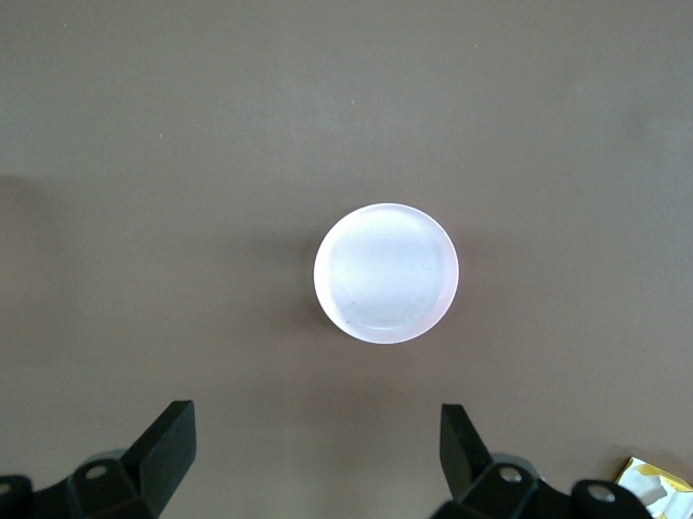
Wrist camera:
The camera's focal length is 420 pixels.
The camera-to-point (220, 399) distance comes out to 58.9 centimeters.
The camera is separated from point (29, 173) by 52.5 centimeters.
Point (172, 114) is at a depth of 51.3 centimeters.
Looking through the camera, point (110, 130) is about 51.6 centimeters away.
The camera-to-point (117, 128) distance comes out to 51.5 centimeters.
